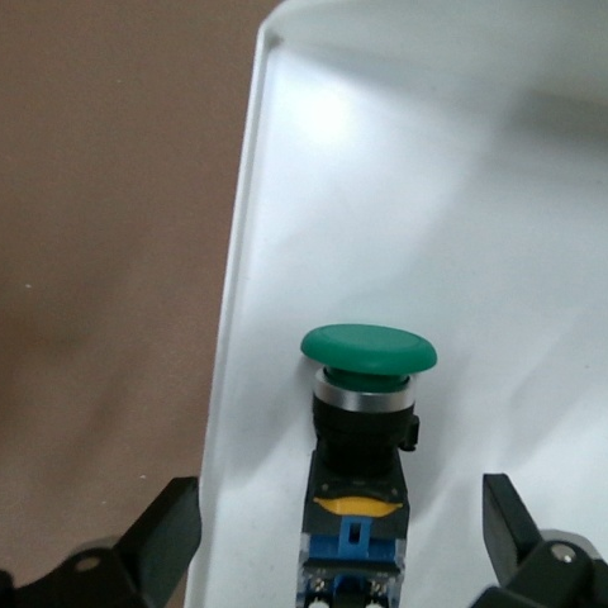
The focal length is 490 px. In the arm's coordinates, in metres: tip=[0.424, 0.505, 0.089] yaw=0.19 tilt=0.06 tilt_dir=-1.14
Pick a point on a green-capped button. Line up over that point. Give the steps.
Green-capped button: at (360, 430)
Spot straight below the gripper: (342, 464)
Gap right in the picture ≈ 0.006 m
Gap up in the picture ≈ 0.012 m
Picture right, in the arm's axes = (cos(yaw), sin(yaw)) = (cos(0.19), sin(0.19)) = (0.982, 0.189)
Picture up, in the arm's axes = (-sin(yaw), cos(yaw)) = (-0.189, 0.982)
Move = gap right · picture right + gap up · picture up = 0.006 · (0.982, 0.189) + 0.012 · (-0.189, 0.982) = (0.004, 0.013) m
Target = tip + move = (0.424, 0.505) + (0.004, 0.013) = (0.428, 0.518) m
Distance to move = √(0.004² + 0.013²) = 0.014 m
Lined up already (within 0.02 m)? 0.014 < 0.02, so yes
